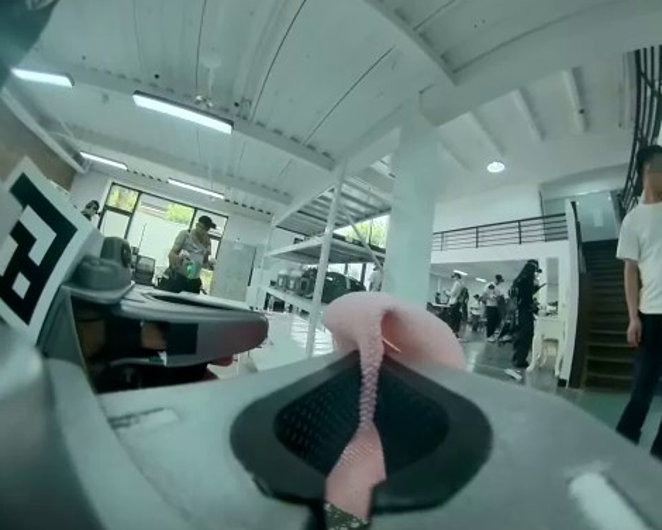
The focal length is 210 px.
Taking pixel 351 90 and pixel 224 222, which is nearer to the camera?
pixel 351 90

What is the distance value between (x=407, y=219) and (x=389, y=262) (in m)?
0.318

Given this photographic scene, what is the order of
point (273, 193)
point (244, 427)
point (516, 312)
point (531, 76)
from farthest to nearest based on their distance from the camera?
point (273, 193), point (516, 312), point (531, 76), point (244, 427)

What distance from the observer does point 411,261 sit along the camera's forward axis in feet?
4.158

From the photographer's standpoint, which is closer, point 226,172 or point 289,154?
point 289,154

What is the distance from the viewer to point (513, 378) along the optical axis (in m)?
1.924

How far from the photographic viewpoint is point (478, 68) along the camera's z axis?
2.887 ft

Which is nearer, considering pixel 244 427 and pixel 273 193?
pixel 244 427

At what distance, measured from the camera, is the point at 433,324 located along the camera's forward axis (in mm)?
101

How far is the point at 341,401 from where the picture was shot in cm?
8.7

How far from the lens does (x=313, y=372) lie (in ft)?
0.276

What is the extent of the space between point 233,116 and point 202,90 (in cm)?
51.6

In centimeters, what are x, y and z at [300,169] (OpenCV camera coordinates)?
(-55.1, -159.7, 339.9)

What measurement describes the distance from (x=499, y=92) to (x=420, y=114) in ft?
2.163

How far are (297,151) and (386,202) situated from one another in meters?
1.703

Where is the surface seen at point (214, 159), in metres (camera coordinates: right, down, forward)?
(-2.196, -1.856, 3.472)

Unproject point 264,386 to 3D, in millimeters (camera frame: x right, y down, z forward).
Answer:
(-25, 44, 73)

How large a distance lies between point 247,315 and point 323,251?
111.7cm

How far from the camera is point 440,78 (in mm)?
1055

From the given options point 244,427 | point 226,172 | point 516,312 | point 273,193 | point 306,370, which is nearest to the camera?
point 244,427

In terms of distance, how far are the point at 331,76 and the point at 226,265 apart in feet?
15.985

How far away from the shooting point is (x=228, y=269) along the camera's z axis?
526.4 cm

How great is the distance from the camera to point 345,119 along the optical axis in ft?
6.542
